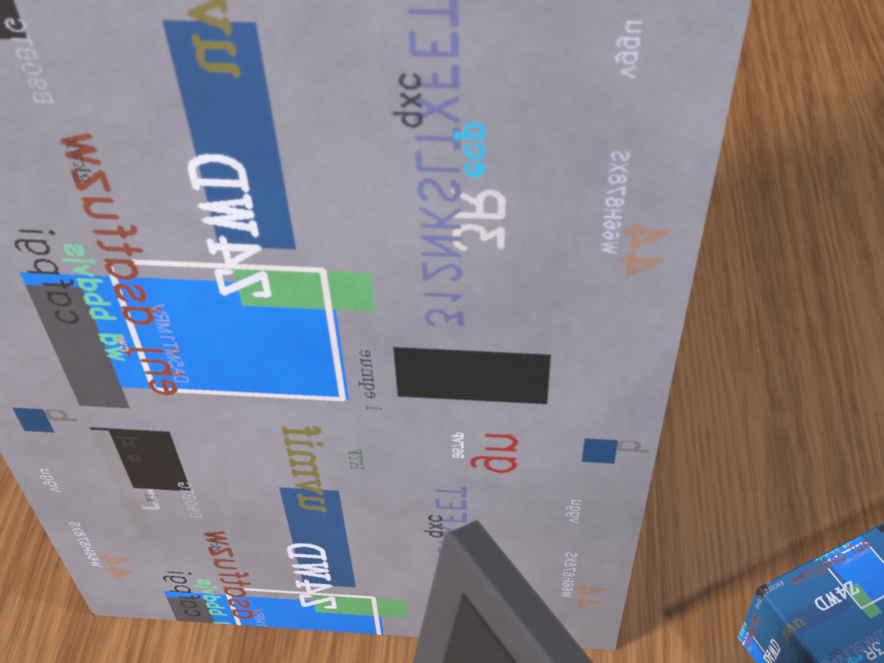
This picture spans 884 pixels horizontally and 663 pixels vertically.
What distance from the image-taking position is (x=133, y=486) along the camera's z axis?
0.34 meters

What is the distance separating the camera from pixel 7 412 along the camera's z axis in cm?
31.7

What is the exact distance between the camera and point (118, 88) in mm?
225

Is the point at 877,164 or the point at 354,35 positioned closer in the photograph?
the point at 354,35

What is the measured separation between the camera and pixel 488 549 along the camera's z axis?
211mm

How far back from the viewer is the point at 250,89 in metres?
0.22

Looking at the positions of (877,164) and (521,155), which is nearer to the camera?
(521,155)

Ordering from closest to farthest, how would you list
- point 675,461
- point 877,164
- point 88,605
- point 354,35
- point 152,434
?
1. point 354,35
2. point 152,434
3. point 88,605
4. point 675,461
5. point 877,164

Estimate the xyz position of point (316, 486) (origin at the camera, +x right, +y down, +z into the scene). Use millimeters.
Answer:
(-38, 47, 333)

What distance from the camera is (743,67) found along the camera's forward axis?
632mm

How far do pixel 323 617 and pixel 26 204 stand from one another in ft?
0.67

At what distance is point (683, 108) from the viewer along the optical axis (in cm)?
21.7

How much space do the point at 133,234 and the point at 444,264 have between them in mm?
73

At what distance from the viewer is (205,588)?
38.9 cm

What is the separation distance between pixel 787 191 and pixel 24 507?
1.288 ft

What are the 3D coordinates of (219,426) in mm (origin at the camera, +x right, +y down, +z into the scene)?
(-64, 27, 313)

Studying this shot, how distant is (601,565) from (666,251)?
142mm

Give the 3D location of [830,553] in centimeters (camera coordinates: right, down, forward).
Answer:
(13.5, 7.7, 37.9)

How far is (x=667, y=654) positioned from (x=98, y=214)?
26.1 cm

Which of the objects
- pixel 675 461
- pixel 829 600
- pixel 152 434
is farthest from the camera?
pixel 675 461

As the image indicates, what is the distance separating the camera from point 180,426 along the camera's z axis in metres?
0.32

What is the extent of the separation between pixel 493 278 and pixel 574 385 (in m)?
0.04
